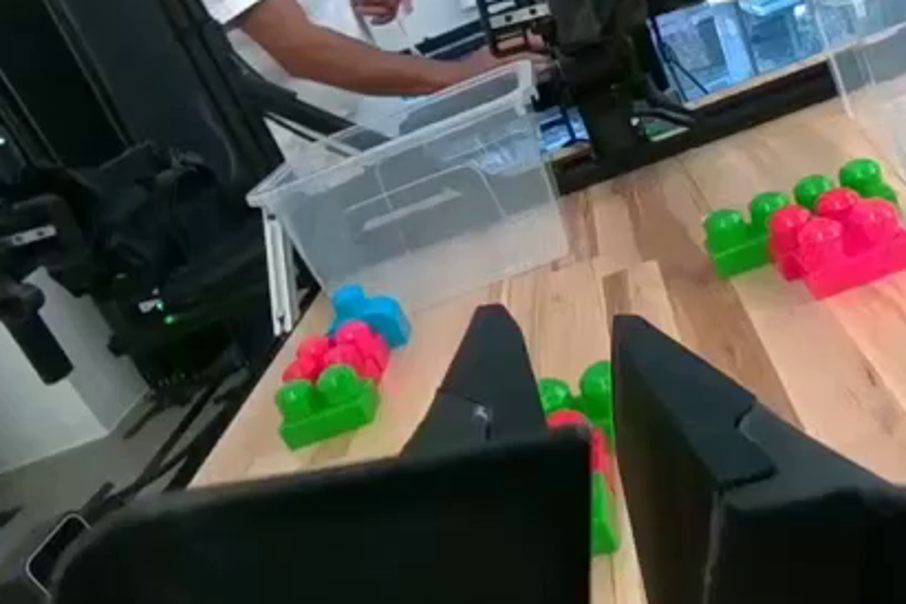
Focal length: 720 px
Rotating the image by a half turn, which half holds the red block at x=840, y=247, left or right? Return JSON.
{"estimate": "left"}
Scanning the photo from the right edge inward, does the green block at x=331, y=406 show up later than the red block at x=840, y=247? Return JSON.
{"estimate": "yes"}
